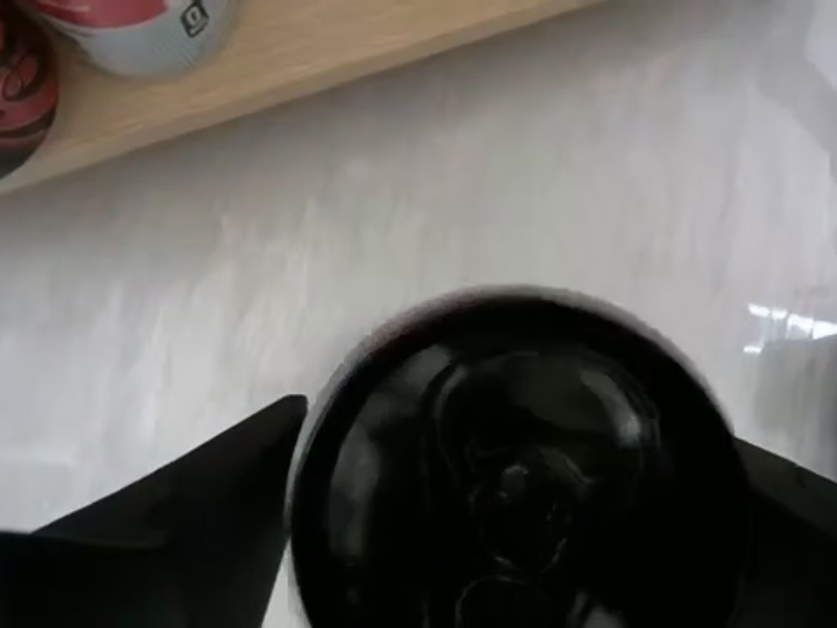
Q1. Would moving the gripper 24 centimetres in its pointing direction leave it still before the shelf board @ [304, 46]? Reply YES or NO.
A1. NO

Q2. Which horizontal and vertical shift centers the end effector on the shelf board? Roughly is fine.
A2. 4 centimetres left, 8 centimetres up

